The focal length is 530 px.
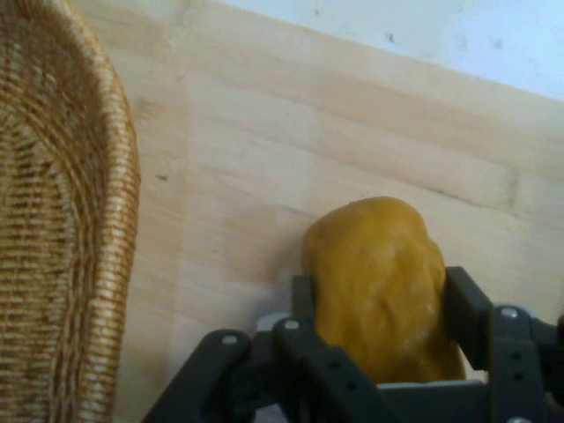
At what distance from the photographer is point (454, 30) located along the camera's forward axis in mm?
296

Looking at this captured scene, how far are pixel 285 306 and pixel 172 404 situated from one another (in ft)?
0.443

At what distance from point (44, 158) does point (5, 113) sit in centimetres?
3.4

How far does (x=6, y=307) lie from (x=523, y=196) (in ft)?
0.804

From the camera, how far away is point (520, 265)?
25.0cm

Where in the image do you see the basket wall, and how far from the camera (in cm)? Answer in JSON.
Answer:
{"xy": [62, 221], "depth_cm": 25.1}

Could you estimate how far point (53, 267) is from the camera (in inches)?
9.53

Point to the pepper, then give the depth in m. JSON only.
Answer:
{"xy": [379, 282], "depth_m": 0.170}

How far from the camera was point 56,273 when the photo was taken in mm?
243

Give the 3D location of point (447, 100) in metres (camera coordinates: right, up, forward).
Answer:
(0.086, 0.058, 0.280)

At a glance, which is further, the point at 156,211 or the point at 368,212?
the point at 156,211

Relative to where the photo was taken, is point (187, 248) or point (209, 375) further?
point (187, 248)

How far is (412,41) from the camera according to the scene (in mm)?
293

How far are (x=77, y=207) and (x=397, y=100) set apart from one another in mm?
168

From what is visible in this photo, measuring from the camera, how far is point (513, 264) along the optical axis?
25.0 cm

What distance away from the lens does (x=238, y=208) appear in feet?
0.846

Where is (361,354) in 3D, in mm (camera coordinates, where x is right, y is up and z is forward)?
(24, -43, 161)

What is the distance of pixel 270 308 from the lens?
24.2 cm

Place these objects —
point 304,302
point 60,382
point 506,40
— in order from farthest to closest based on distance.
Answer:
point 506,40, point 60,382, point 304,302
